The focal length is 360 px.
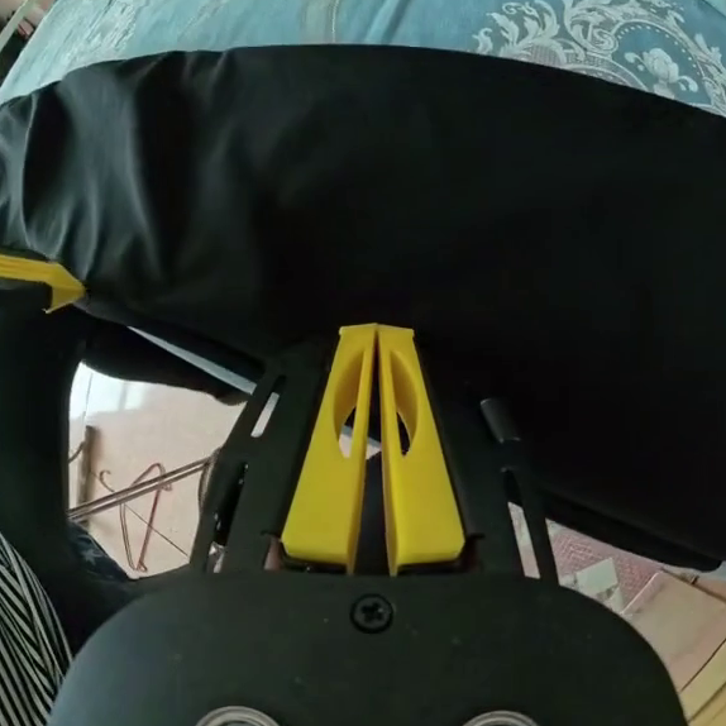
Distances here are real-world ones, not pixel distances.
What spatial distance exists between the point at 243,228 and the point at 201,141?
11.1cm

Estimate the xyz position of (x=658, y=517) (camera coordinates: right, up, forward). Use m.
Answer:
(0.202, -0.111, 0.181)

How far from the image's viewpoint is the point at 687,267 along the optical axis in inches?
6.88

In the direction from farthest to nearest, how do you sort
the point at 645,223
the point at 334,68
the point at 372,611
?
the point at 334,68 → the point at 645,223 → the point at 372,611

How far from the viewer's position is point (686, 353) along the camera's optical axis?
178 mm

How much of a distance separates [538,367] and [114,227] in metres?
0.388

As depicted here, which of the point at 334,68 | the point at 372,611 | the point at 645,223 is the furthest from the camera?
the point at 334,68

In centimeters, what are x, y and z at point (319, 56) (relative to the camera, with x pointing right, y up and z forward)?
(-4.1, 26.5, 23.8)

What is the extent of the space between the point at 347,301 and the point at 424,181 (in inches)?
3.85

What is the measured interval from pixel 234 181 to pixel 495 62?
228mm

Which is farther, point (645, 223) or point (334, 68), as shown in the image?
point (334, 68)

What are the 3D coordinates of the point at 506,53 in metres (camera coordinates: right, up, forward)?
(0.117, 0.252, 0.209)

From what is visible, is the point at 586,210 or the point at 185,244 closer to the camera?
the point at 586,210

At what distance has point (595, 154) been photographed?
189 mm

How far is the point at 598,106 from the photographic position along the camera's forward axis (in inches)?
7.10

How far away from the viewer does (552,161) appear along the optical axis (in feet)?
0.650

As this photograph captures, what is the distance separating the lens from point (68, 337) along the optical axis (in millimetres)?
426

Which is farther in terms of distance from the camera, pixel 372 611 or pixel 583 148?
pixel 583 148

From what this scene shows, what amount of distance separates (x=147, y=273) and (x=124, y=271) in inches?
1.30

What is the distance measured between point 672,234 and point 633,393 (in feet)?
0.376

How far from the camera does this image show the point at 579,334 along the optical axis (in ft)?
0.654

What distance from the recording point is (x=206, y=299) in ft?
0.844

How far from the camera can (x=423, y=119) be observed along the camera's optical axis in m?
0.218
